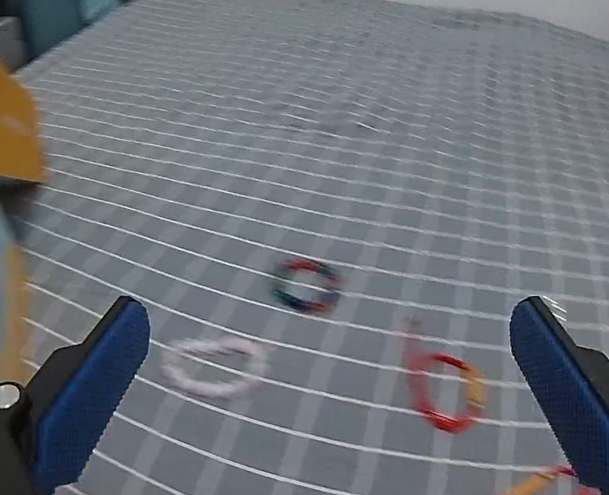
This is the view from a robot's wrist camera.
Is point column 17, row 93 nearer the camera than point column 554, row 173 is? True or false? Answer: true
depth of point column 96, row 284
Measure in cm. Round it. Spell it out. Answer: forty-one centimetres
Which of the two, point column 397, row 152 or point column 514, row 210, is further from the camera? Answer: point column 397, row 152
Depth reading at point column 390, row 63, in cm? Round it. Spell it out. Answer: eighty-four centimetres
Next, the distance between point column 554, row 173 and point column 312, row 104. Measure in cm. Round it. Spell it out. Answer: forty centimetres
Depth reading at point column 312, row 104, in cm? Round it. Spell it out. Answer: seventy-two centimetres
